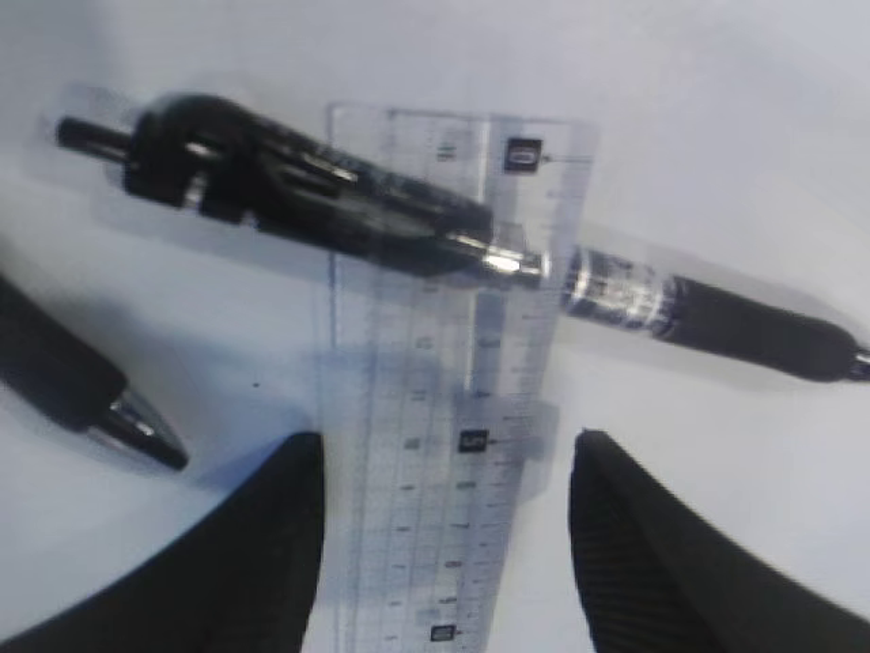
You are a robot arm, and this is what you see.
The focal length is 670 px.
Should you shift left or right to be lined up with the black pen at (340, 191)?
Left
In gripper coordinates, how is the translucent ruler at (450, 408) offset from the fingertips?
Right: 0.0 centimetres / up: 1.4 centimetres / forward: 0.2 centimetres
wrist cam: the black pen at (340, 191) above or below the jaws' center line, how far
Up: 5.4 centimetres
